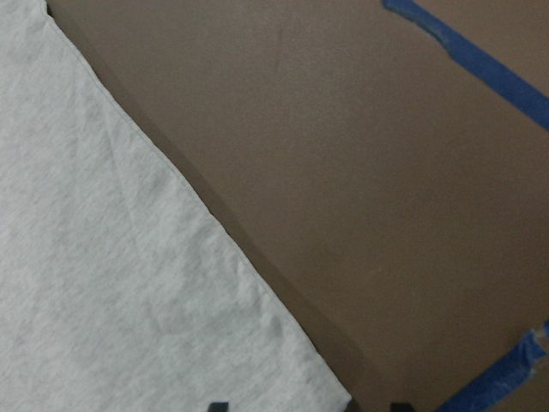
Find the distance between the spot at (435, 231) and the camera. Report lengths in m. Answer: 0.160 m.
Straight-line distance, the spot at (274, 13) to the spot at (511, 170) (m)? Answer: 0.137 m.
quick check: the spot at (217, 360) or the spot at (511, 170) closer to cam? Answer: The spot at (511, 170).
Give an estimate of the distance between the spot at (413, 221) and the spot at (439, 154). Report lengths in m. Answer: 0.030 m.
